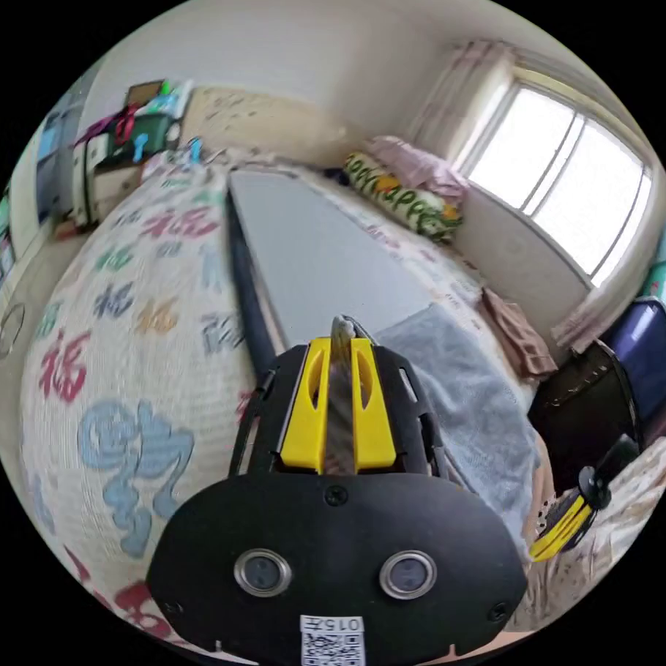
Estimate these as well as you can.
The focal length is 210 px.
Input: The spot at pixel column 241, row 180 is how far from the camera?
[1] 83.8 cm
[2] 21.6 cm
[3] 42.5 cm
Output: 1
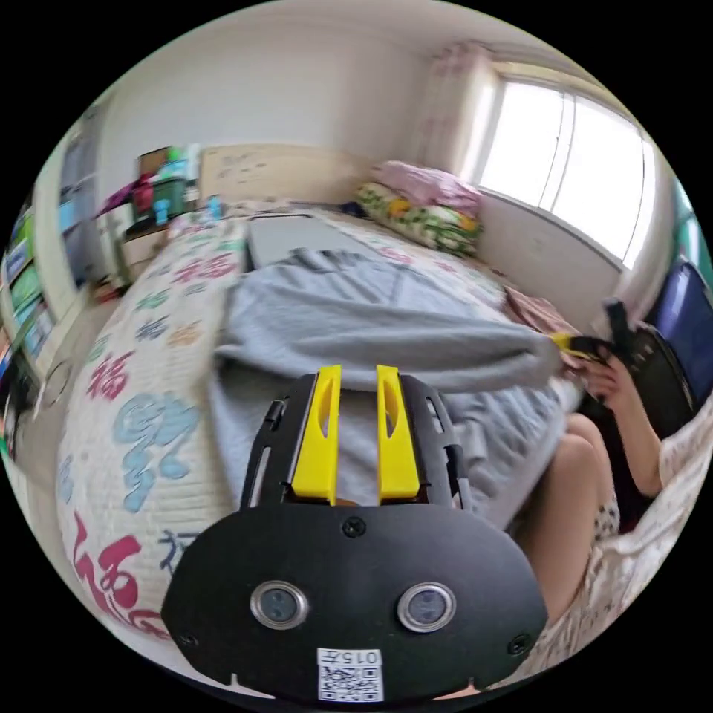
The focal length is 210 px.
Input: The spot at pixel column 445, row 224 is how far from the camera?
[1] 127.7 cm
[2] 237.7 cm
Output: 1
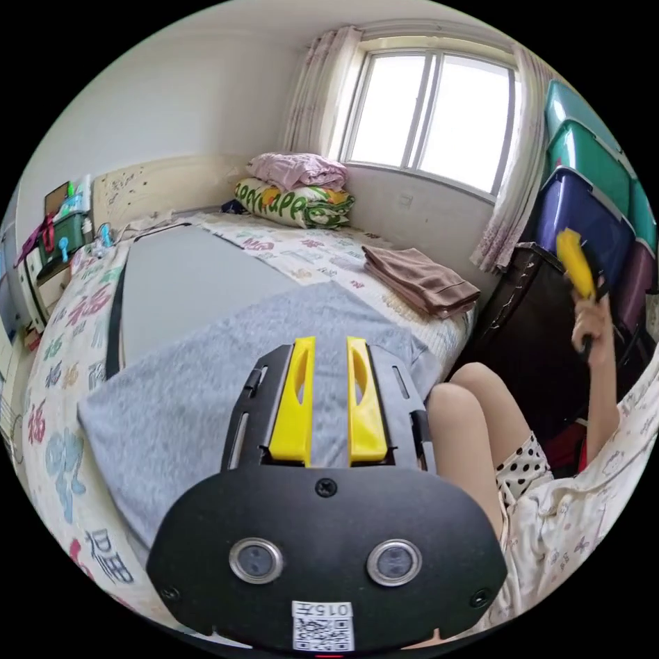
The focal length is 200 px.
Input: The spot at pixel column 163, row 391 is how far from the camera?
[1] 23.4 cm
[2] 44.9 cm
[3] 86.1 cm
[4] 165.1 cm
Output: 1
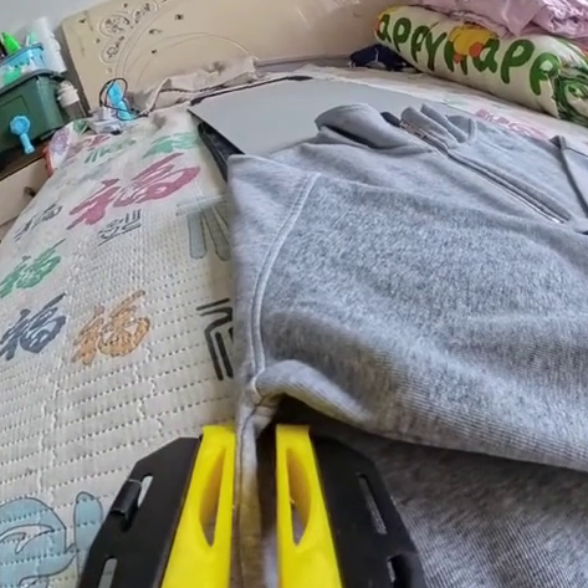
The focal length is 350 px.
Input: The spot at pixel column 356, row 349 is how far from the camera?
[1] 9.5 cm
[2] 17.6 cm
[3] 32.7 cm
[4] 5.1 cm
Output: 2
